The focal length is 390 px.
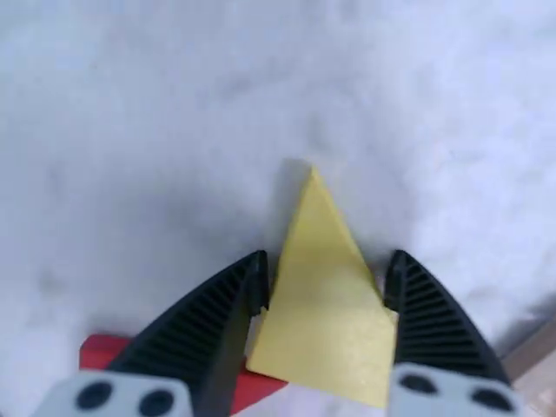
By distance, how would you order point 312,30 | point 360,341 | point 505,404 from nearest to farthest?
point 505,404 → point 312,30 → point 360,341

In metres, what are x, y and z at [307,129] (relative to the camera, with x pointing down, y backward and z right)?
(-0.023, -0.124, 0.011)

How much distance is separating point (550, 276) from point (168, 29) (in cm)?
14.7

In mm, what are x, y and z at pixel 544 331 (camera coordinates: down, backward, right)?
(45, -137, 94)

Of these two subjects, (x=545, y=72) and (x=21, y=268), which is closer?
(x=545, y=72)

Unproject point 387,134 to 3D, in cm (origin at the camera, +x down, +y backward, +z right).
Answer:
(-2.1, -12.3, 3.6)

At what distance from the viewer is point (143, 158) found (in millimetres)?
129

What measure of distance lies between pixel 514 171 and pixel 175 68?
109 mm

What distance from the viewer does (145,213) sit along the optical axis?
5.33 inches

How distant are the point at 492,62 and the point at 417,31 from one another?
0.077ft

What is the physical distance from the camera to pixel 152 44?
0.12m

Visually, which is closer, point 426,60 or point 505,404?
point 505,404

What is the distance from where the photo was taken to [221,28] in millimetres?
113

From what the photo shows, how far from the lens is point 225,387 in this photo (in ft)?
0.32

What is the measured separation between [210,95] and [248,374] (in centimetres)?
10.2

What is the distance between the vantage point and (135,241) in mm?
139

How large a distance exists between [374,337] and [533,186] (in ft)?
0.23

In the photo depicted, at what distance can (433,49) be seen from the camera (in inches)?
4.49

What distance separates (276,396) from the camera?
15.7cm

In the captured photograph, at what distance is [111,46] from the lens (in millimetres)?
117

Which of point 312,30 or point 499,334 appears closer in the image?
point 312,30

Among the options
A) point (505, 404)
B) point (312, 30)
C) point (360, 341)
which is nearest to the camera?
point (505, 404)
